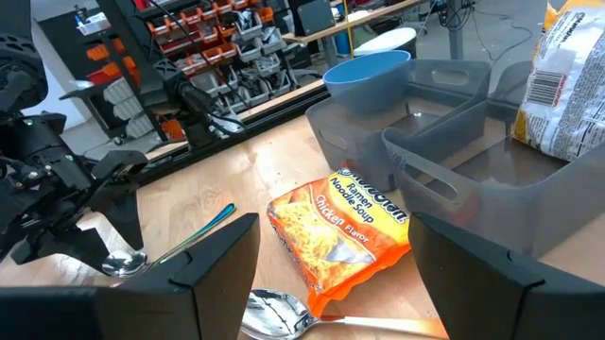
Was the camera aimed too far left to have the grey bins at (454, 175) centred?
yes

Between the grey bins at (454, 175) and the image centre, which has the larger pixel x-coordinate, the object or the centre?
the object

